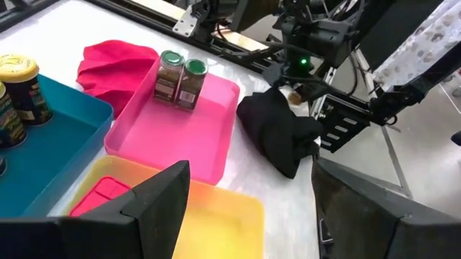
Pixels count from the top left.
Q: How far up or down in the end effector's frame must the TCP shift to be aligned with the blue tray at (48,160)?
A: down: 10.9 centimetres
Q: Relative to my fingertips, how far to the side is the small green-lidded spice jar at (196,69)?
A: left: 7.9 centimetres
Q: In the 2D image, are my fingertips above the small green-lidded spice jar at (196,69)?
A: no
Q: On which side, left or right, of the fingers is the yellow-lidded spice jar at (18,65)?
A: left
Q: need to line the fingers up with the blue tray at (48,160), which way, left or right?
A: left
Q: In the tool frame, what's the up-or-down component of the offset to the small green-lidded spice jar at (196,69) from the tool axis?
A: up: 1.5 centimetres
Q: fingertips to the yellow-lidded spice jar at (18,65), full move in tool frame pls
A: left: 29.8 centimetres; up: 3.2 centimetres; forward: 22.4 centimetres
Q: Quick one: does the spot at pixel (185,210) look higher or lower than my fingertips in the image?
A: lower
